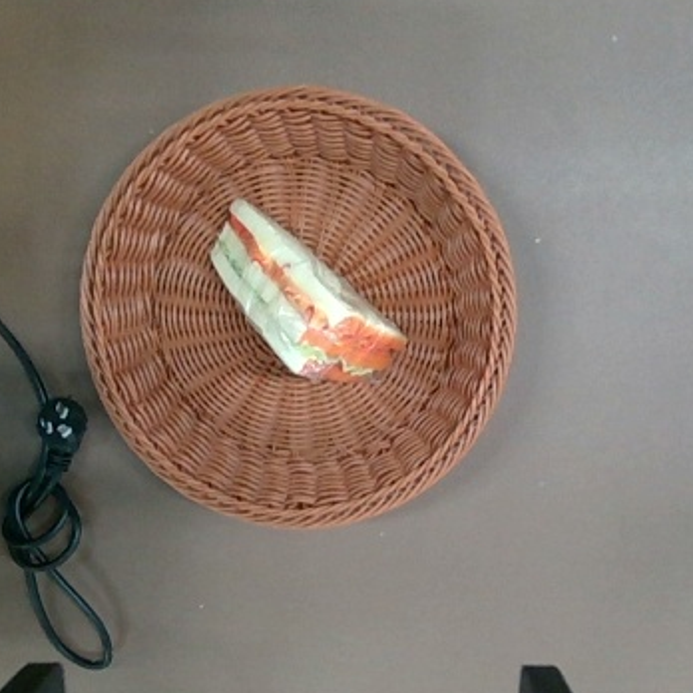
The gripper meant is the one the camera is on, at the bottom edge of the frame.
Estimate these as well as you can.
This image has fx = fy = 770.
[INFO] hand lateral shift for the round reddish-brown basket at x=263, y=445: left 2.1 inches
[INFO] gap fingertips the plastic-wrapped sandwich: 11.9 inches
